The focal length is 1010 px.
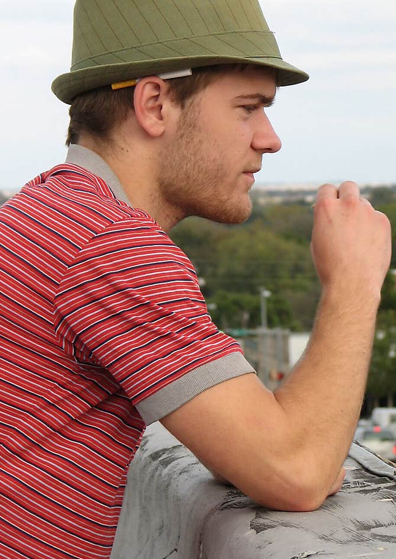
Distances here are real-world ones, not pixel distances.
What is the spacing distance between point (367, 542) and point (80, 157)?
39.2 inches

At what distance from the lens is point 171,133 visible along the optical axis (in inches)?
81.5

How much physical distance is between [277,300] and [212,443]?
7118cm

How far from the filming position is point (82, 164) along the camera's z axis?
6.88ft

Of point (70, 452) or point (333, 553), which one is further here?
point (70, 452)

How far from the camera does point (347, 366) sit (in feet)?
6.16

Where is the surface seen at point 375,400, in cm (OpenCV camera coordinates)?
(1133, 773, 6458)

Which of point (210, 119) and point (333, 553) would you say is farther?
point (210, 119)

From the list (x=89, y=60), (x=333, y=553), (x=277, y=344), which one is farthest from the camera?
(x=277, y=344)

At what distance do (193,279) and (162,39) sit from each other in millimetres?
539

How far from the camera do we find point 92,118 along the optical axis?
2126mm

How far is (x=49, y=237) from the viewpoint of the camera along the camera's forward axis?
1783 millimetres

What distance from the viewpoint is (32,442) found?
5.86 feet

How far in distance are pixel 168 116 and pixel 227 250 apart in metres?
73.6

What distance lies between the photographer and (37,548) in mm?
1792

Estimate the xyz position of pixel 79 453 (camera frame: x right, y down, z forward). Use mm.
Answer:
(-212, 311, 1802)

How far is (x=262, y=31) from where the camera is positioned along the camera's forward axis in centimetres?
211

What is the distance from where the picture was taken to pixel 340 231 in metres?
2.08

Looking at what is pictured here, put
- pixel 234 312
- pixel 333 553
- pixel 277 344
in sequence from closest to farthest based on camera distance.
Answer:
pixel 333 553 < pixel 277 344 < pixel 234 312

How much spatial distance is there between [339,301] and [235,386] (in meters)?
0.37

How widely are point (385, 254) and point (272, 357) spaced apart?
181 ft

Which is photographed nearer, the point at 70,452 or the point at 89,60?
the point at 70,452

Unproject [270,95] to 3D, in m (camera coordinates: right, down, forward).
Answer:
(0.15, -0.39, 2.13)
